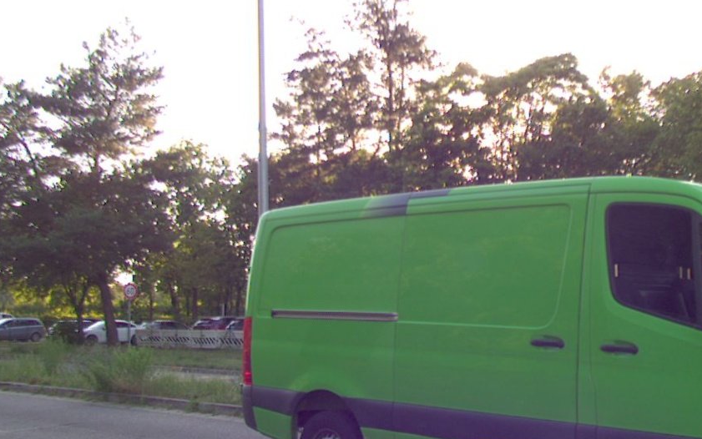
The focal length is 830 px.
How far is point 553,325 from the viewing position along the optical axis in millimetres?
5053

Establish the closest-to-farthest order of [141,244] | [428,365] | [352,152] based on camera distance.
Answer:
[428,365], [141,244], [352,152]

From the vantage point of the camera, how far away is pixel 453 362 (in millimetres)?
5561

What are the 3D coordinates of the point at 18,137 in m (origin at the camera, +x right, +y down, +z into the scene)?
(-14.89, -3.51, 39.73)

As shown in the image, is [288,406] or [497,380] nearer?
[497,380]

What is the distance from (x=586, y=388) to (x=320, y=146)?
4763cm

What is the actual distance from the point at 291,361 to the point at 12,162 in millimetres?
34311

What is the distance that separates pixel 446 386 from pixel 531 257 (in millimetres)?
1074

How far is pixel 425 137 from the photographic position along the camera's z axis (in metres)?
45.8

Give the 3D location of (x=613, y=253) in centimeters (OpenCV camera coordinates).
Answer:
(201, 25, 621)

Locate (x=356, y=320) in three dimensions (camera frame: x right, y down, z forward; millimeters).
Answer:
(45, 742, 6280)

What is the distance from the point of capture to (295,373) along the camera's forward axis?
6.67m

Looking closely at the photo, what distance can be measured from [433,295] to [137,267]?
3661 cm

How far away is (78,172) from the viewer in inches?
1562

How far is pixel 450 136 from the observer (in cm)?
4546

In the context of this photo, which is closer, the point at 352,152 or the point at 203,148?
the point at 352,152

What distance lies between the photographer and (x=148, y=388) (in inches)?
560

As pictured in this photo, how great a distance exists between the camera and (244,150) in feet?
183

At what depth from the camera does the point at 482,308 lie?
18.0 ft

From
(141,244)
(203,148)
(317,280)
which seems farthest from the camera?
(203,148)

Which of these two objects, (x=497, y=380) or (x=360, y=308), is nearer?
(x=497, y=380)

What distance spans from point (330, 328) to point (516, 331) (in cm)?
172

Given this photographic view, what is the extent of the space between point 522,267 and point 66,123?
3786cm
